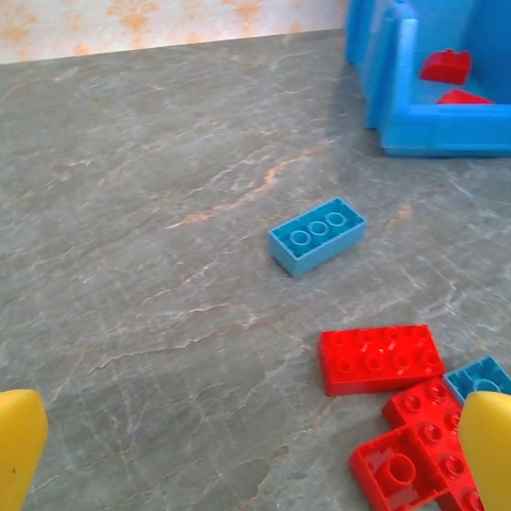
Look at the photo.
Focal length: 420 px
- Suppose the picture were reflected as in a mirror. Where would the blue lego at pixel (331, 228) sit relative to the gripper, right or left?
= left
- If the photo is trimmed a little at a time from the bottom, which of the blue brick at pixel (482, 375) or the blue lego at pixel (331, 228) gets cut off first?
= the blue brick
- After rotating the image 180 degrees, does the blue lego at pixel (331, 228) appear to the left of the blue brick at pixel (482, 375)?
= no
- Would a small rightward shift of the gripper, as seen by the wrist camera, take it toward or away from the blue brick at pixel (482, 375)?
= toward
